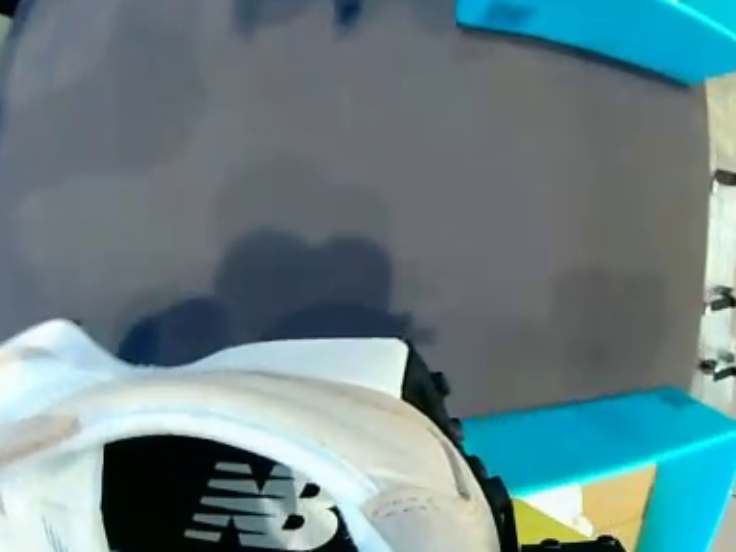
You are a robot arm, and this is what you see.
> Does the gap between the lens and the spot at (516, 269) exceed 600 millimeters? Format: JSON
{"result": false}
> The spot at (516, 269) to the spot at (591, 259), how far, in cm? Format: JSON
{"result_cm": 8.7}
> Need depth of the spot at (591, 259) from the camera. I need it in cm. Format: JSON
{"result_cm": 37.2}
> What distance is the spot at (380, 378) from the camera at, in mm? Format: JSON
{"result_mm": 124}
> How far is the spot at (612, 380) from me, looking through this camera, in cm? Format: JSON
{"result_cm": 38.7}
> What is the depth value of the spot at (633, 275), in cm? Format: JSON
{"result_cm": 37.5}
